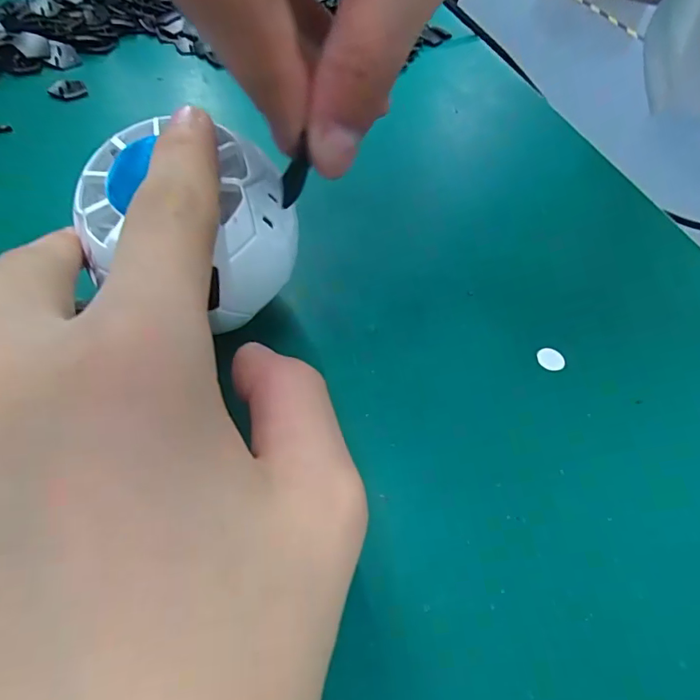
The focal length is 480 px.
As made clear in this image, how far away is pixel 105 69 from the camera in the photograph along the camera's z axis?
295mm

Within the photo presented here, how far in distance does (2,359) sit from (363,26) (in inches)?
3.79

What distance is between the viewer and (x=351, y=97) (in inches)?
4.39

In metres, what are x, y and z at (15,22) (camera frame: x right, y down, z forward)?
(-0.199, -0.194, 0.285)

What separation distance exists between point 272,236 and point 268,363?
0.041m

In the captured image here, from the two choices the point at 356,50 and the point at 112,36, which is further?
the point at 112,36

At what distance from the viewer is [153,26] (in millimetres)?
320

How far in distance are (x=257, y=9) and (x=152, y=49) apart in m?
0.280

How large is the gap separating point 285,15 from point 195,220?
0.046 meters

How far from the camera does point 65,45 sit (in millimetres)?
283

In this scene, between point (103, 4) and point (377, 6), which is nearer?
point (377, 6)

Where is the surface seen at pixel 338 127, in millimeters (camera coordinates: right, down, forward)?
(-3, -54, 116)

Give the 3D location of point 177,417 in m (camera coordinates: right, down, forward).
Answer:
(-0.028, 0.011, 0.077)

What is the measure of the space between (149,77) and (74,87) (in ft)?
0.194

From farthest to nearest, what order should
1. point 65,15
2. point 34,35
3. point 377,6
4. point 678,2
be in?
1. point 65,15
2. point 34,35
3. point 678,2
4. point 377,6

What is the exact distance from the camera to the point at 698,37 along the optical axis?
24.8 centimetres

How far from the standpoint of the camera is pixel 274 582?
0.077 m

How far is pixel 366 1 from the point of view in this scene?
4.09 inches

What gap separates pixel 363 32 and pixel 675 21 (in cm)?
24.0

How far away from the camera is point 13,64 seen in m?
0.270

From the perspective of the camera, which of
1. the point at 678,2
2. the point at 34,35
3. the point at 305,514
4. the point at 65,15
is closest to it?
the point at 305,514

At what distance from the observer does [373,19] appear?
0.104 metres

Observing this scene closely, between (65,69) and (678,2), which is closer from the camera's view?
(678,2)
